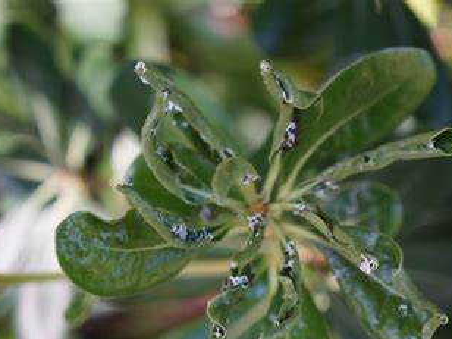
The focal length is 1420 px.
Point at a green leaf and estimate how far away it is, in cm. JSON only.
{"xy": [361, 106], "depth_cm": 37.4}
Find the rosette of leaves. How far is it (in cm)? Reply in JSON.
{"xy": [267, 237], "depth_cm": 36.9}
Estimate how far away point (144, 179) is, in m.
0.356
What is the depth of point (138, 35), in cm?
54.5
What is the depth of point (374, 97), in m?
0.373
